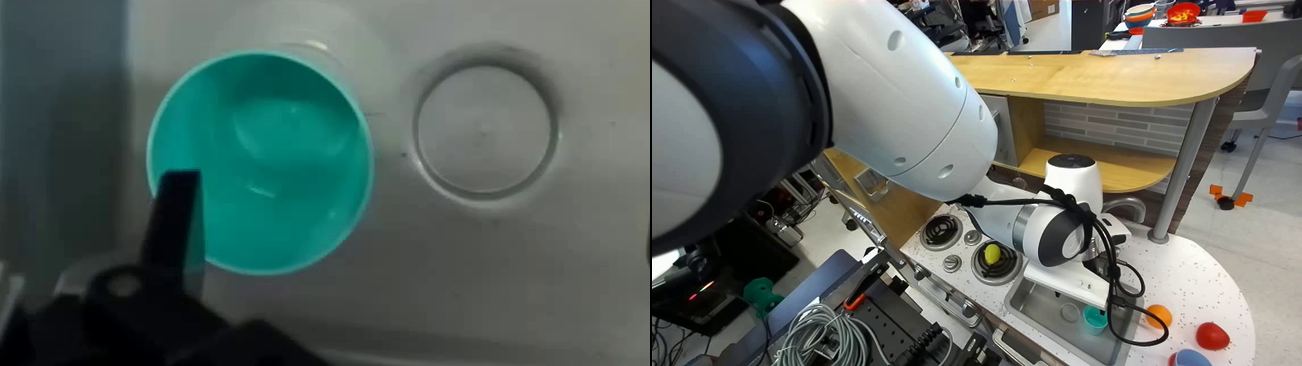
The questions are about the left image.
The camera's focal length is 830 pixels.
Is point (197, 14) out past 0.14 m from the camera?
yes

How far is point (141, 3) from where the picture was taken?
It's 0.232 m away.

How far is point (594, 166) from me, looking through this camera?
Its depth is about 0.233 m.

